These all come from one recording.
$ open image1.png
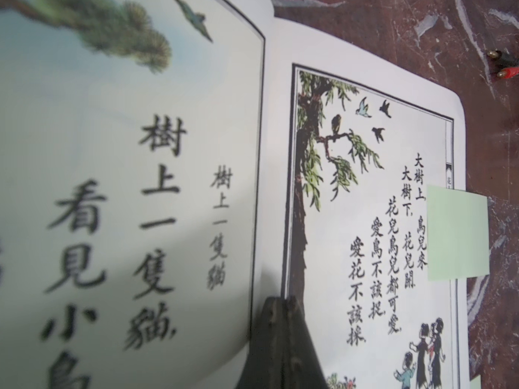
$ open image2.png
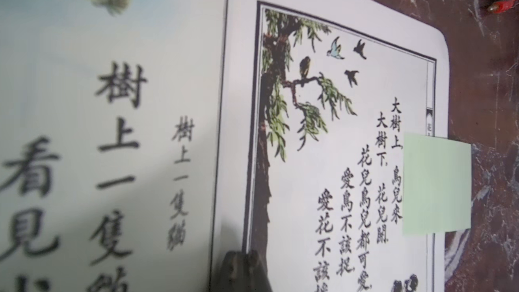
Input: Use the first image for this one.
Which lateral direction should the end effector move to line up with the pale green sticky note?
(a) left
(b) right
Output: b
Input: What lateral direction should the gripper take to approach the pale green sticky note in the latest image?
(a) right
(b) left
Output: a
